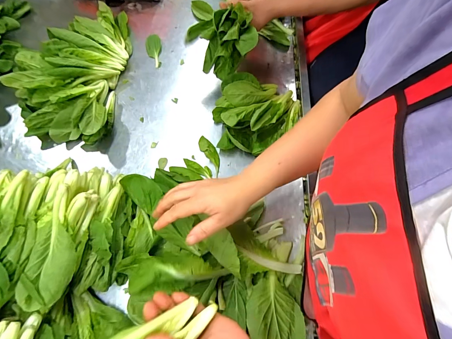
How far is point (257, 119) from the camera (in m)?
0.53
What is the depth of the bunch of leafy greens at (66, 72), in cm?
62.3
